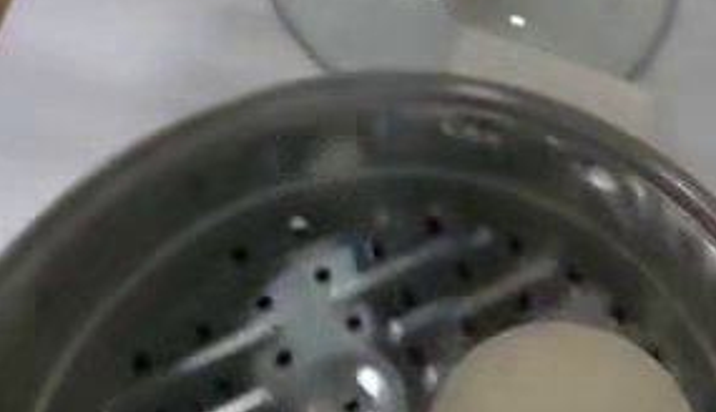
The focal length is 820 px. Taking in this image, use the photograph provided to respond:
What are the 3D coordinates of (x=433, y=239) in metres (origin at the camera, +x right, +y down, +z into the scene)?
(0.032, 0.014, 0.343)

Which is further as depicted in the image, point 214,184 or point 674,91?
point 674,91

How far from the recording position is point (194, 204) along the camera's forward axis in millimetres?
321

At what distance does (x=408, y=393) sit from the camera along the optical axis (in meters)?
0.324

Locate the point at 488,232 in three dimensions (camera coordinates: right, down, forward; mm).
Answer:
(55, 11, 342)

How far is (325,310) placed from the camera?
1.102 ft

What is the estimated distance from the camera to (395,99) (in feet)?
0.976

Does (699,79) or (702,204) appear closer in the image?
(702,204)

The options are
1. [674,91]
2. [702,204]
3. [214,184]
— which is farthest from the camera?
[674,91]

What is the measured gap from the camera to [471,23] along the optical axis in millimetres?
544

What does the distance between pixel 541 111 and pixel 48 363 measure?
0.650ft

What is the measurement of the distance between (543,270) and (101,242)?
0.166 meters

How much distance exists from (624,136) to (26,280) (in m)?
0.202

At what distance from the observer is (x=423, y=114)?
305 millimetres

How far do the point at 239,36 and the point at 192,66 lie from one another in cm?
3.5

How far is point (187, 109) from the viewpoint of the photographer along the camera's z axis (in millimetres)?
531

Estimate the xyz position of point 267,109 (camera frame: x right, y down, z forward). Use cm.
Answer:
(-2.8, -3.2, 29.1)

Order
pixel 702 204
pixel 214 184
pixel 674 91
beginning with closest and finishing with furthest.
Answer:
pixel 702 204, pixel 214 184, pixel 674 91

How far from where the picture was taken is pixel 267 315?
0.336 metres

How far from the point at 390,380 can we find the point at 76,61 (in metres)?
0.319

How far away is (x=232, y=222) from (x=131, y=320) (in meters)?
0.052

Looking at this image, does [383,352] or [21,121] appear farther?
[21,121]

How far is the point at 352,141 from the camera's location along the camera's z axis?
12.57 inches
